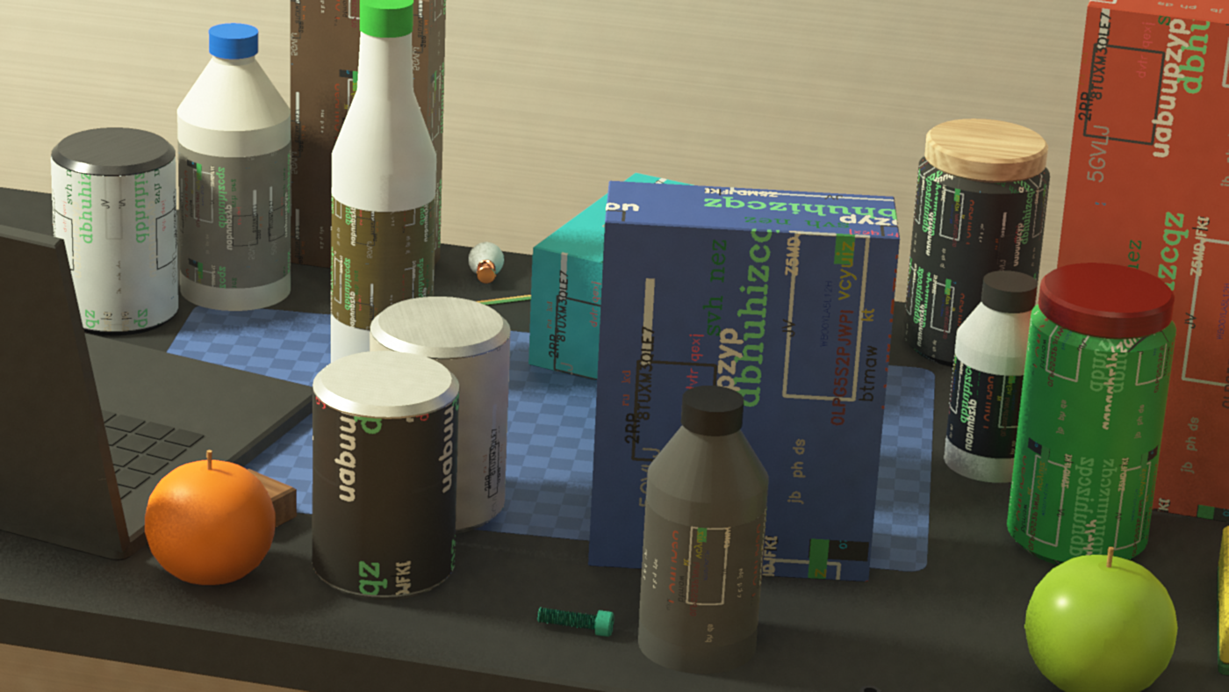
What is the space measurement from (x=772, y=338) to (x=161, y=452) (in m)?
0.358

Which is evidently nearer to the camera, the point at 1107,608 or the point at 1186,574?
the point at 1107,608

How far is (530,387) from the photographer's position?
1.747m

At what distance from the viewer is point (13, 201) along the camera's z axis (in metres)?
1.976

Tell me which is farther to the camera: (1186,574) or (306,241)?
(306,241)

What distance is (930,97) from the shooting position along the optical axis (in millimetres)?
2050

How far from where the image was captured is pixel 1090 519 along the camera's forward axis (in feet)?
5.099

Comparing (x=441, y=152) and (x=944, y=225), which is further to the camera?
(x=441, y=152)

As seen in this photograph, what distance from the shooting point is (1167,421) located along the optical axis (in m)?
1.616

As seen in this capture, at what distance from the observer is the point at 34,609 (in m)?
1.494

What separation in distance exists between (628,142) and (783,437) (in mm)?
632

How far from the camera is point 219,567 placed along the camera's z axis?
148.8cm

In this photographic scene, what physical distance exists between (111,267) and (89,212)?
0.119 ft

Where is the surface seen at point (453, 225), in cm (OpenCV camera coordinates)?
(-11.8, -8.9, 216.8)

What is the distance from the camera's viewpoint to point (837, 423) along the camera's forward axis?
1.510 metres

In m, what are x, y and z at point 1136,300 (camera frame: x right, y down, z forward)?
(0.270, -0.023, 1.526)

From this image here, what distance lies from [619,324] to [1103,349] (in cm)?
25.0
